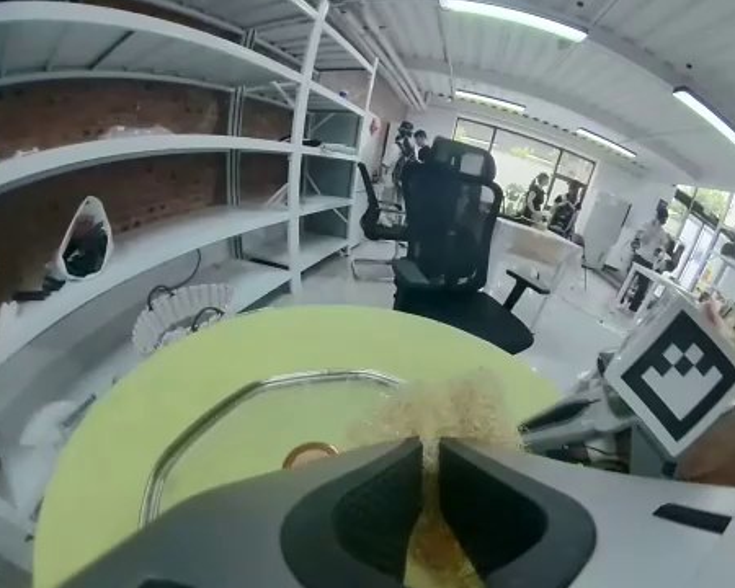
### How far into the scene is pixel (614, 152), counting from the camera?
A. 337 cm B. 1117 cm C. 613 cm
A. 337 cm

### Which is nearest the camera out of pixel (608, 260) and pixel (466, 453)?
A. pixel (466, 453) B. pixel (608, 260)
A. pixel (466, 453)

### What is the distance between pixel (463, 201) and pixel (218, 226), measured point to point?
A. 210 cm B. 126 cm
B. 126 cm

